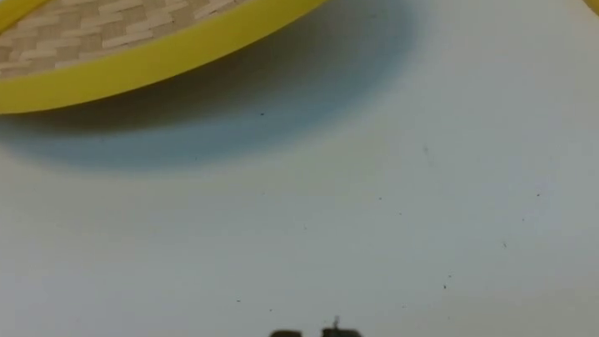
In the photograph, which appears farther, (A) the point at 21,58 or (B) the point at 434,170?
(A) the point at 21,58

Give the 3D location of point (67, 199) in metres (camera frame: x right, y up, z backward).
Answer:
(-0.112, -0.015, -0.362)

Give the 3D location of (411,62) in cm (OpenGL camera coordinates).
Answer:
(6.4, 6.1, -43.3)

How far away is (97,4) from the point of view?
48.6 centimetres

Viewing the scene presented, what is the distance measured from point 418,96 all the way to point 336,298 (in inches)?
5.81

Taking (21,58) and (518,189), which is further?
(21,58)

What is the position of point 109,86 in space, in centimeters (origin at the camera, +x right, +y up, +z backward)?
(-8.3, 3.6, -33.0)

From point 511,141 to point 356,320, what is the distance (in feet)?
0.444

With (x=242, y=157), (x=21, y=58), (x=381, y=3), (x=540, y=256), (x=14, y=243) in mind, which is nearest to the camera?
(x=540, y=256)

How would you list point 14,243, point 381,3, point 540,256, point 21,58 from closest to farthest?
point 540,256, point 14,243, point 21,58, point 381,3

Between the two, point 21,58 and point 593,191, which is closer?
point 593,191

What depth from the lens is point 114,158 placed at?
0.385 metres

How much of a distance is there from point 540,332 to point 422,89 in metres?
0.168

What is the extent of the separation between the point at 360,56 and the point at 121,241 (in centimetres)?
18.5

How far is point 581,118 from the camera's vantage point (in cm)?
38.2

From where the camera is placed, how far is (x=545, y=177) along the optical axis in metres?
0.349

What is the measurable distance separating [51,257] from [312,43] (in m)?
0.207

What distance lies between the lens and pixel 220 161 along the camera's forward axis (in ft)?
1.232

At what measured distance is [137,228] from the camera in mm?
342

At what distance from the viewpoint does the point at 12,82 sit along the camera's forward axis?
0.338 metres

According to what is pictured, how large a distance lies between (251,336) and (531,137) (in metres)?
0.176

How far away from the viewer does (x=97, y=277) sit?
320 millimetres

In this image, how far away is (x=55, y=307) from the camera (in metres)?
0.309
